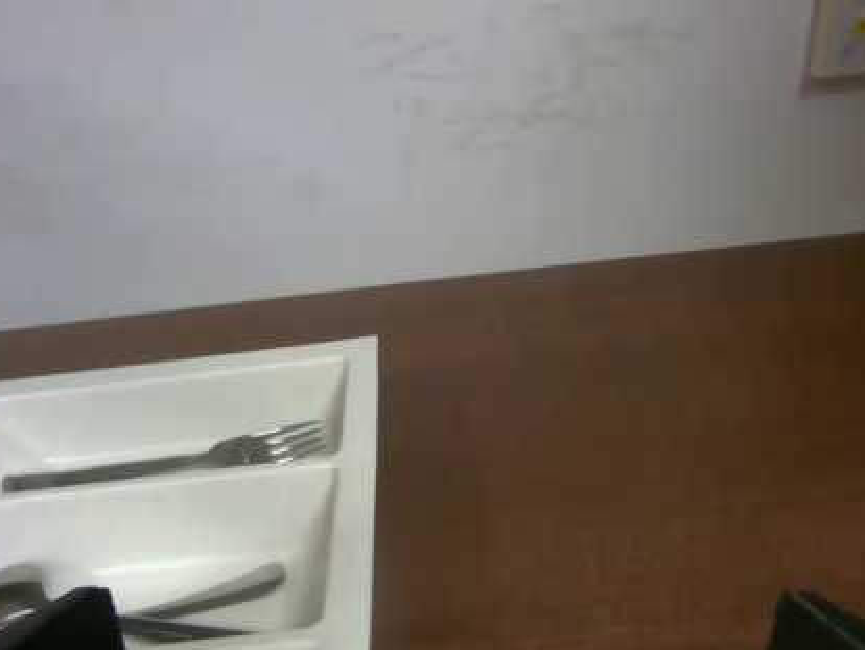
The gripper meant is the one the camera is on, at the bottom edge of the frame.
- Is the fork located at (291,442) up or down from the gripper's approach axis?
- Down.
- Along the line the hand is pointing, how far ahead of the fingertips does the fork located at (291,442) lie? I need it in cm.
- 29.3 cm.
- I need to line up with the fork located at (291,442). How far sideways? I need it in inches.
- Left 3.6 in.
